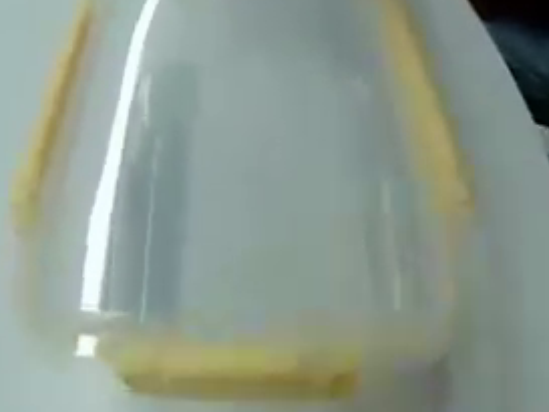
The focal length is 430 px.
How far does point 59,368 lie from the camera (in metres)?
0.163

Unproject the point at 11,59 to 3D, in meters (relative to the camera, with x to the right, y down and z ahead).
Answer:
(-0.190, -0.119, 0.261)

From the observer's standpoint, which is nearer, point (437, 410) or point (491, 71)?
point (437, 410)

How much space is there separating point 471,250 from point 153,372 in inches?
6.83

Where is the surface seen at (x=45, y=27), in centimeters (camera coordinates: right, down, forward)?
(-17.2, -15.0, 28.0)

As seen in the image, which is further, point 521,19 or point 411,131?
point 521,19

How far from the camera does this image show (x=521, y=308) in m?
0.200

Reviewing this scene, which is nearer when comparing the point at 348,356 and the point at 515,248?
the point at 348,356

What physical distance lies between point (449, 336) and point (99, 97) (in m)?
0.239

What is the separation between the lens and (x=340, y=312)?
0.190 metres

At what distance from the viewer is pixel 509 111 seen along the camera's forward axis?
0.272 meters

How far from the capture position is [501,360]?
185 mm

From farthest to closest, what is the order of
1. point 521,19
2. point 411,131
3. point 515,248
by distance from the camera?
point 521,19 > point 411,131 > point 515,248

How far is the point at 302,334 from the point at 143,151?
12.8 centimetres

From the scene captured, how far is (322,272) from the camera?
0.198 meters

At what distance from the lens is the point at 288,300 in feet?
0.624

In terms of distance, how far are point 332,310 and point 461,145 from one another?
5.48 inches

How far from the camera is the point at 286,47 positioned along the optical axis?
0.275m

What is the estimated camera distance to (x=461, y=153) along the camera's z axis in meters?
0.245

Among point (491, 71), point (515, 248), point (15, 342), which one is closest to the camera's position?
point (15, 342)

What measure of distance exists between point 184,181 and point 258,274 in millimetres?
63

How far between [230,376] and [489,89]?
0.876 ft

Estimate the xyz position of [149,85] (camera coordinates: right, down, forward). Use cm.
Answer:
(-7.4, -7.7, 24.9)
